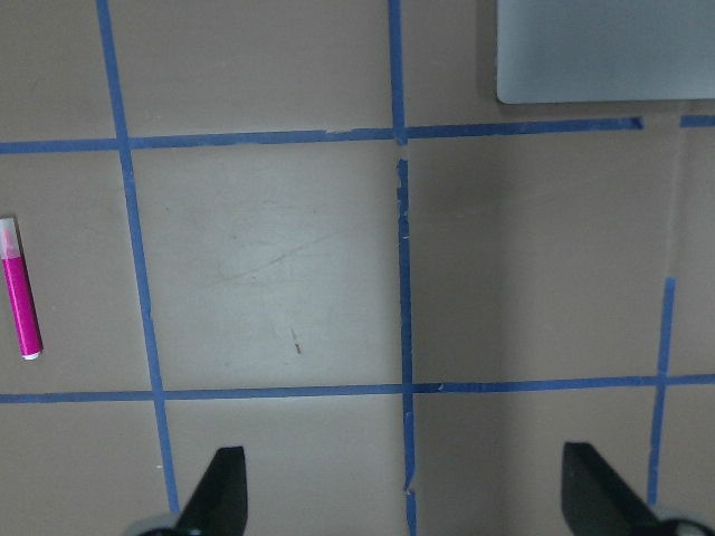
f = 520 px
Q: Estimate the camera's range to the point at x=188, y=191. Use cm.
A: 45.6 centimetres
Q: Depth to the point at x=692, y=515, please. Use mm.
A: 527 millimetres
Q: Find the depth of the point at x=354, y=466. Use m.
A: 0.519 metres
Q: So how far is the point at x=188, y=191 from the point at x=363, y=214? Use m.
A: 0.156 metres
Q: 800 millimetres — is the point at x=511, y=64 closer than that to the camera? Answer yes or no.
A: Yes
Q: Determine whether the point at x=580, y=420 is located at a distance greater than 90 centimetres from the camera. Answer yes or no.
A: No
